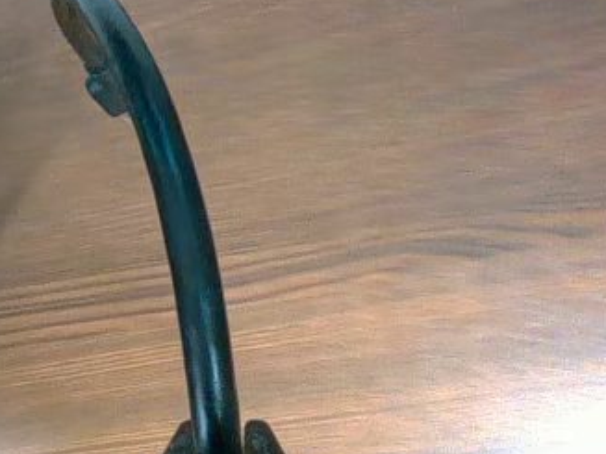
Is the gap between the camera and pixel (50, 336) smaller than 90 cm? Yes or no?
Yes.

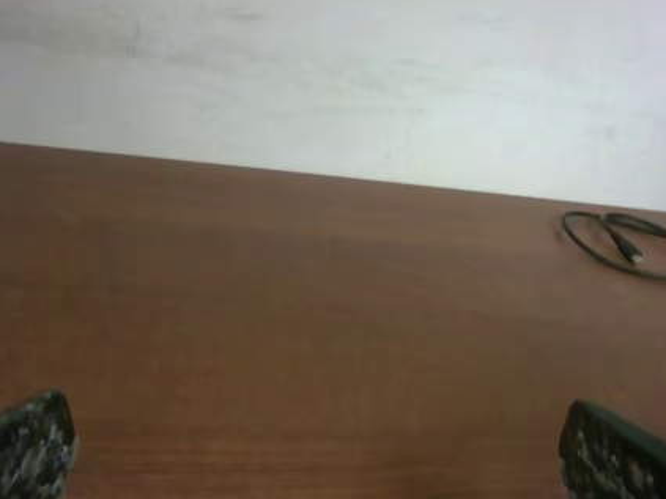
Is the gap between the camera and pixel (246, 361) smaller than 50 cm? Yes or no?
Yes.

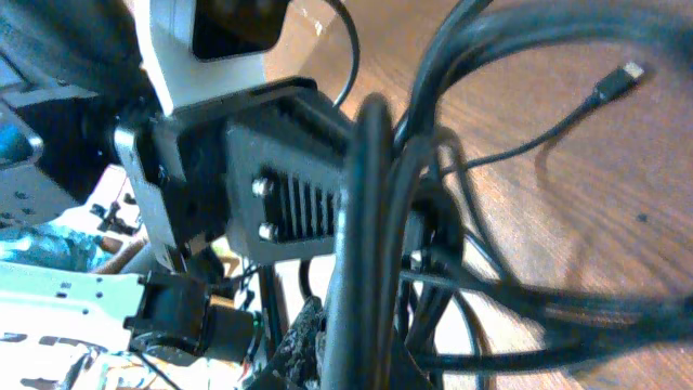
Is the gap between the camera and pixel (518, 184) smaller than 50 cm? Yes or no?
Yes.

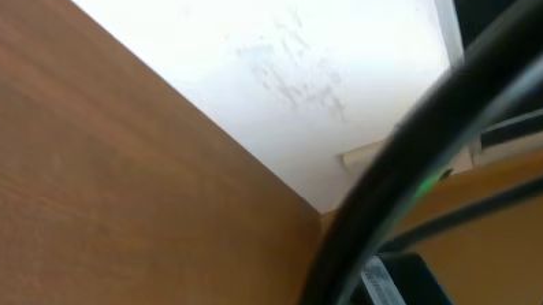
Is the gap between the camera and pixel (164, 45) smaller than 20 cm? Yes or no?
No.

